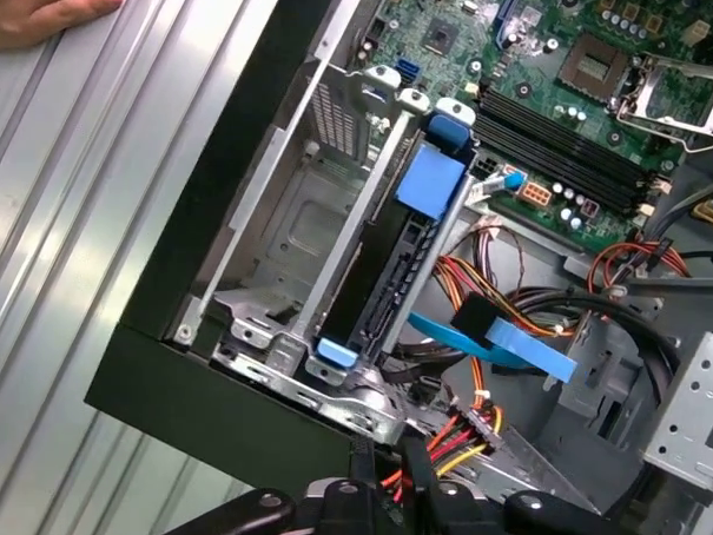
Q1. Where along the depth axis is pixel 398,123, counting from the camera? I need it in mm.
A1. The camera is 202 millimeters from pixel 398,123.

Q2. How far away does pixel 599,316 sit from the point where this was shot? I need it in mm.
A2. Roughly 298 millimeters from the viewpoint.

Q3. How far does the camera sit from pixel 96,124? I need it in mm.
A3. Approximately 356 millimeters.

Q4. Is pixel 239,523 set back farther from the camera than pixel 117,93?
A4. No.

Q5. Does pixel 579,220 fall at a range of less than 200 millimeters from the camera?
A5. No.

Q6. What's the 3D distance pixel 579,220 to pixel 599,316? I need it in mm.
A6. Best guess: 73 millimeters.

